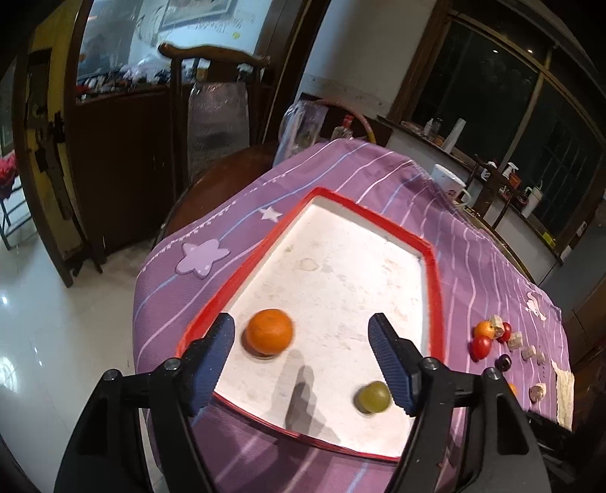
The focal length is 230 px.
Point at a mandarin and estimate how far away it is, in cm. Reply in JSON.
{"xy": [269, 330], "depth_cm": 15.6}
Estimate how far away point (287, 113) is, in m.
0.45
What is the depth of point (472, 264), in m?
0.40
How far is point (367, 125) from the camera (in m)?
1.47
